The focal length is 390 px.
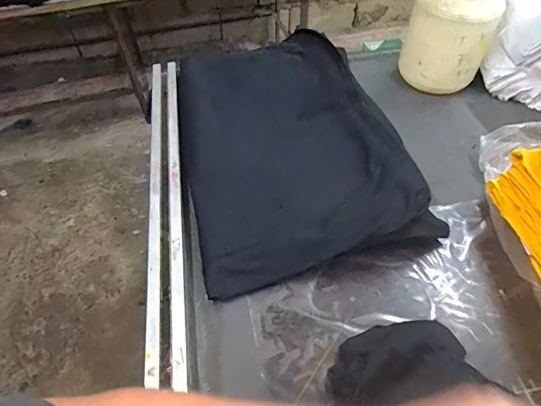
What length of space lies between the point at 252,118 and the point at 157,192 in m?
0.233

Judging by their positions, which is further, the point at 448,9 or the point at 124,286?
the point at 124,286

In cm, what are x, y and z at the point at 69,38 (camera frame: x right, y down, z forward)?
(-103.7, -84.5, 203.3)

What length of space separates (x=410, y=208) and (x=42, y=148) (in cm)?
192.4

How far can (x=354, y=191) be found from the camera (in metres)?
0.602

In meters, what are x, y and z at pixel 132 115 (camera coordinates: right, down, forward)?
(-0.699, -0.444, 1.994)

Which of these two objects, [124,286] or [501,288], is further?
[124,286]

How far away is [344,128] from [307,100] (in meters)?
0.111

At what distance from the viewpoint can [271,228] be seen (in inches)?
23.14

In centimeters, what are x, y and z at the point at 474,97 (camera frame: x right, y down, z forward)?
(43.2, -22.3, 83.7)

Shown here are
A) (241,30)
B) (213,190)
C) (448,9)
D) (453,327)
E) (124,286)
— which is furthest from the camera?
(241,30)

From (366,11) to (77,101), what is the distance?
168.6 centimetres

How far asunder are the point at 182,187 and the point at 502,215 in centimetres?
52.6

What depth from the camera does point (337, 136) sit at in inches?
26.78

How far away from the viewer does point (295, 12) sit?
2.251 metres

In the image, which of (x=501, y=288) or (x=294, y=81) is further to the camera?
(x=294, y=81)

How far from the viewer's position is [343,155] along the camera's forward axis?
64.9cm

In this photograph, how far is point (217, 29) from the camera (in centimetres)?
224.6

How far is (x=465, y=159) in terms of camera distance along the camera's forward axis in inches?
29.07

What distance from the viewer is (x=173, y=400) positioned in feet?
0.970

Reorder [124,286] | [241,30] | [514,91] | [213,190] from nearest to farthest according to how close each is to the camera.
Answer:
[213,190], [514,91], [124,286], [241,30]

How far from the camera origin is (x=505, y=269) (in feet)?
1.917

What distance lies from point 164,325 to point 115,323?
97.3 cm
